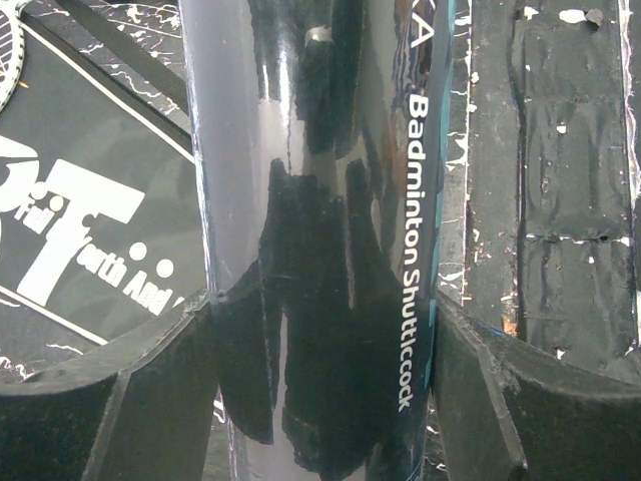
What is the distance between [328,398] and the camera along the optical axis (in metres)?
0.105

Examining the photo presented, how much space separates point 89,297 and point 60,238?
54 millimetres

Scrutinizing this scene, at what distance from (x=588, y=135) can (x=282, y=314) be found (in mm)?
272

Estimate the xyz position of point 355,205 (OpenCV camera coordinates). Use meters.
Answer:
(0.007, -0.007, 0.093)

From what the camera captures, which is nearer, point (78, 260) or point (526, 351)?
point (526, 351)

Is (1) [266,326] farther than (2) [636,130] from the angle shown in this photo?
No

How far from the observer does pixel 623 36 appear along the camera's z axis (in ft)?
0.958

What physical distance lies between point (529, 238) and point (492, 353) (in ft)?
0.699

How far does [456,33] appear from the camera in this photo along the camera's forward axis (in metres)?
0.317

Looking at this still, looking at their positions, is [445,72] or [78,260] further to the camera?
[78,260]

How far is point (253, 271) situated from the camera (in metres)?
0.101

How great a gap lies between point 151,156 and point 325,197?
27.1 cm

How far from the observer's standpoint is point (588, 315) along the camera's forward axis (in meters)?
0.253

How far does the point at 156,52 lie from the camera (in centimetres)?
36.9

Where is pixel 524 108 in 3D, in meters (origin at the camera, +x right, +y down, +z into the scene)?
(0.142, -0.092, 0.298)

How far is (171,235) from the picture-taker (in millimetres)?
304

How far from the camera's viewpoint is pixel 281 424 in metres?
0.110
